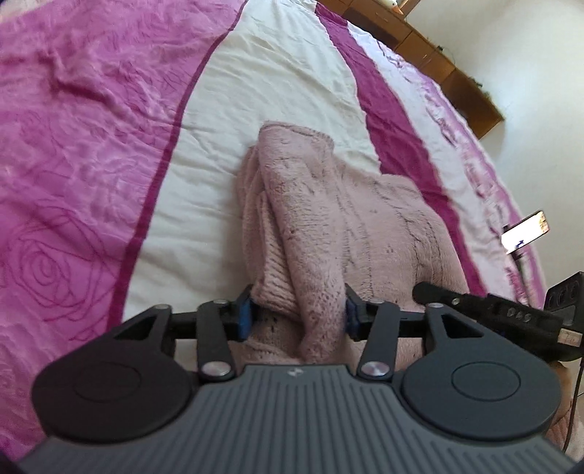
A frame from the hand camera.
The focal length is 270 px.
1. How far away does the spot at 340,86 sit from the point where this was shot? Round it. Say it as you would aloud.
forty-nine centimetres
2. What depth does the camera see the spot at 254,199 at? Round it. Say it as you would aloud.
seventeen centimetres
3. Along the viewing direction, how far away is the spot at 331,286? Round it. Say it as you would aloud.
thirteen centimetres
4. What's the camera depth reading for the spot at 366,366? Round it. Say it as you would aloud.
six centimetres
5. How far from the spot at 340,86 is the spot at 254,199? Round it. Say it as you would aloud.
forty-two centimetres
6. Quick check: how far is the spot at 413,75 from the spot at 331,286? Round it. Say it as you would aloud.
one hundred forty-two centimetres
